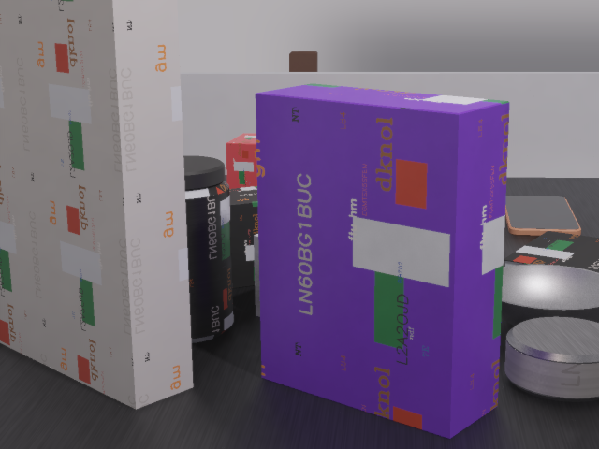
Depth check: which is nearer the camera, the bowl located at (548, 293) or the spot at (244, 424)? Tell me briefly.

The closer one is the spot at (244, 424).

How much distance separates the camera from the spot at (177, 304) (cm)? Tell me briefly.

It's about 72.8 centimetres away.

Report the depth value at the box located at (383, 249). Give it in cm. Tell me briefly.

That's 67.1 centimetres.

